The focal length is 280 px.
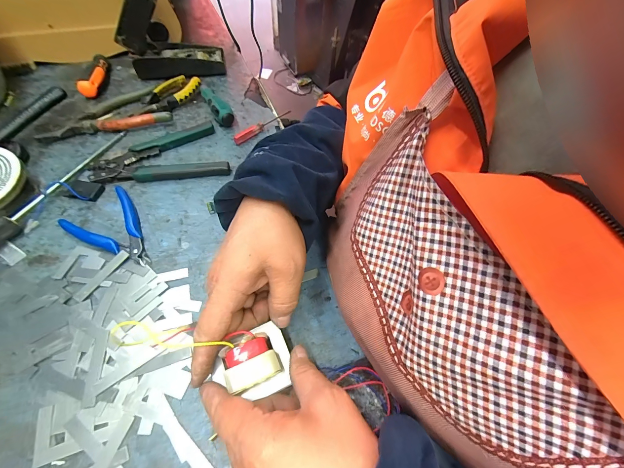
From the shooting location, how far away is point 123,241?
342 millimetres

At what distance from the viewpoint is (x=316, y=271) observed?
0.34 m

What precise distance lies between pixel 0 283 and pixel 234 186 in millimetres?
298

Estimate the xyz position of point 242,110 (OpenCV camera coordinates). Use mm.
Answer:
(-125, -221, 502)

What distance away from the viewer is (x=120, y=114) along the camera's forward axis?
0.47 m

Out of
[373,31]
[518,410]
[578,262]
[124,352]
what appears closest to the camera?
[578,262]

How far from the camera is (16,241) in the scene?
1.099 ft

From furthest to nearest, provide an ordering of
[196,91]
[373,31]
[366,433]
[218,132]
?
[196,91] > [218,132] > [373,31] > [366,433]

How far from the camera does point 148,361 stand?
274 mm

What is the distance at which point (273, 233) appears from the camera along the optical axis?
0.757 feet

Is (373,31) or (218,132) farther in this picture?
(218,132)

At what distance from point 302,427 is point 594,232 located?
0.18 meters

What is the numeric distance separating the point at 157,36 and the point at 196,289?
55.5cm

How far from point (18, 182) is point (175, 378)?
31.2 centimetres

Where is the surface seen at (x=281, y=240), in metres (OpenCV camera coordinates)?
(-0.025, 0.005, 0.231)

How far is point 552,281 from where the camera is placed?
0.405 ft

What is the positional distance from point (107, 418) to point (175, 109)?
453mm

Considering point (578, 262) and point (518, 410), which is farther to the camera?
point (518, 410)

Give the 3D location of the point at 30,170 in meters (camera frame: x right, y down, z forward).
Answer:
(-0.402, -0.090, 0.400)

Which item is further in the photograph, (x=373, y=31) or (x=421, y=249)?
(x=373, y=31)

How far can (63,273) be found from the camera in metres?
0.31

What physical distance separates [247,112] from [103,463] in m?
0.49

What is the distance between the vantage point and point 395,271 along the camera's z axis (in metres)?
0.22
